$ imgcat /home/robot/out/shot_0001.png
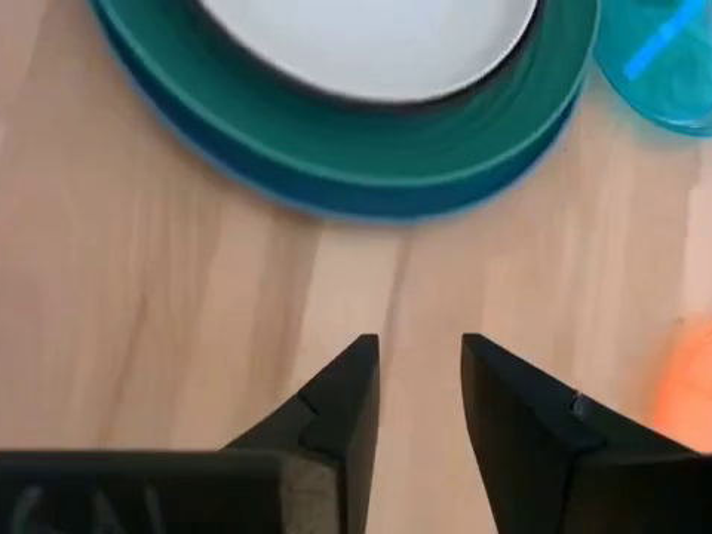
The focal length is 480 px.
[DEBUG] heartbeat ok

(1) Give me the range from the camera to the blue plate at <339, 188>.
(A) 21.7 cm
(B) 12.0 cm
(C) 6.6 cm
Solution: A
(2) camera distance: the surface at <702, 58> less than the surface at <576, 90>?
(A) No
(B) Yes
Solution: A
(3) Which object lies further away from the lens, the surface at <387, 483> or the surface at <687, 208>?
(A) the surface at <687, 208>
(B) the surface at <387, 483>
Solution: A
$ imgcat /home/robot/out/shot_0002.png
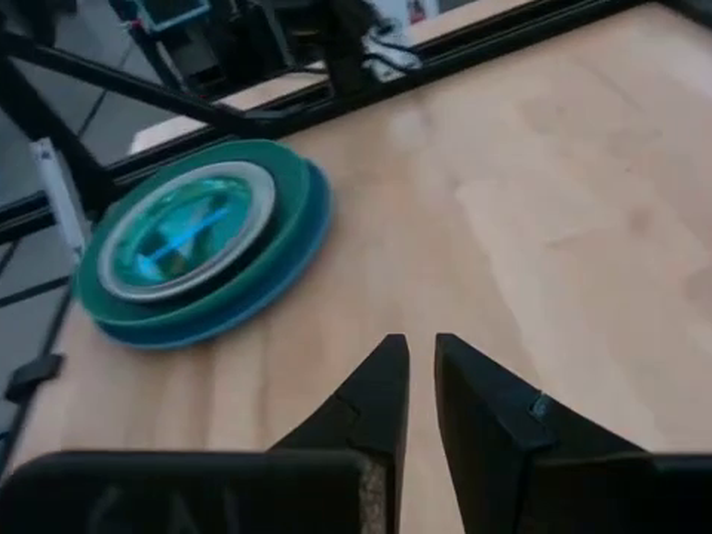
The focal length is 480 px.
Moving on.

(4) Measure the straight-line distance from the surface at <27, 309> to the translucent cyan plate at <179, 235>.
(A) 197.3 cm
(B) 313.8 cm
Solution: A
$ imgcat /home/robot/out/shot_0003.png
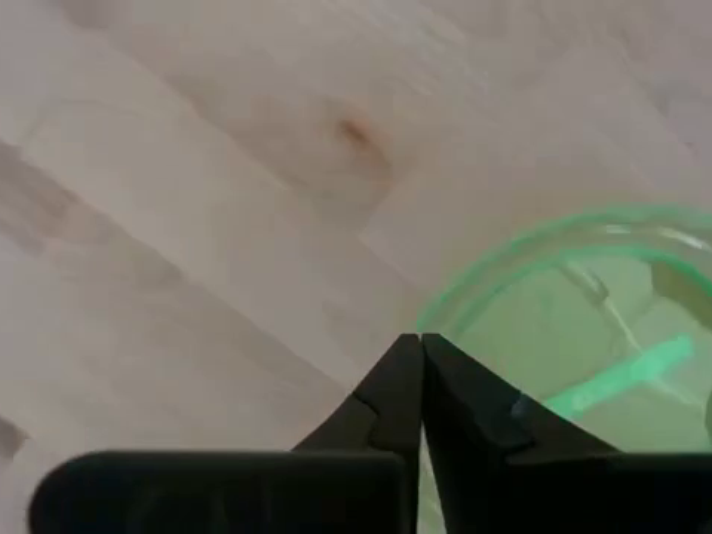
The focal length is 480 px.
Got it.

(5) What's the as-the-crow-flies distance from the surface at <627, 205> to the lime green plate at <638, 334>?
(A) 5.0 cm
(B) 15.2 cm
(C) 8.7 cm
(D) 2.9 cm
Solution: A
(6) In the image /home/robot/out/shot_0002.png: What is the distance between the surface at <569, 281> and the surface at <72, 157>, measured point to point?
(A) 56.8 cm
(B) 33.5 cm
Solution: A
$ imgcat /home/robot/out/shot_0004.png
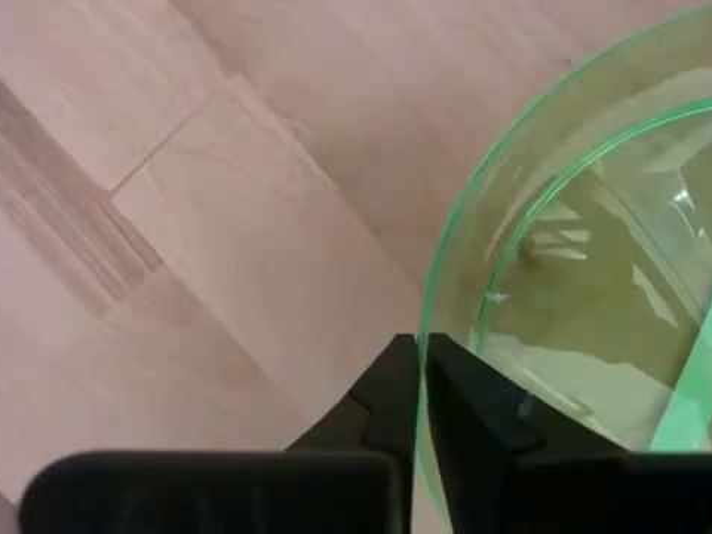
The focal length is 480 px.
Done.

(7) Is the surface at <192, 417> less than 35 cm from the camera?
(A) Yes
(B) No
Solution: A
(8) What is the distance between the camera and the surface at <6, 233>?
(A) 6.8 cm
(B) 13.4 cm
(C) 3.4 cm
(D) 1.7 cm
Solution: B
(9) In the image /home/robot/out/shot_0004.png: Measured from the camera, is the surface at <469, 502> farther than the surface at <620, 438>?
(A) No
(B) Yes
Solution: A
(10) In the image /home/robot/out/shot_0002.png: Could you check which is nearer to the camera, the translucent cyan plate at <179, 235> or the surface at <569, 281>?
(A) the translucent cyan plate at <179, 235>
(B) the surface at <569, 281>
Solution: B
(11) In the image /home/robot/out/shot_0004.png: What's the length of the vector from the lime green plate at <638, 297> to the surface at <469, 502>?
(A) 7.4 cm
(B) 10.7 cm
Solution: A
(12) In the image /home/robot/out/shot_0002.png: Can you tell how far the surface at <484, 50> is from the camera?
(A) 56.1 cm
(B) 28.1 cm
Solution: A
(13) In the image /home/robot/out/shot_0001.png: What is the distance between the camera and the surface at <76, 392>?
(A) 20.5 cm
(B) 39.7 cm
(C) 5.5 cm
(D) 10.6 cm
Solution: A
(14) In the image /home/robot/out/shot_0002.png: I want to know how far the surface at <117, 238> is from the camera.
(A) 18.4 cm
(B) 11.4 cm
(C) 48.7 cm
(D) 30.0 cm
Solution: C
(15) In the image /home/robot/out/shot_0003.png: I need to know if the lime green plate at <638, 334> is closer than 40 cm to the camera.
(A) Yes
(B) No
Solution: A
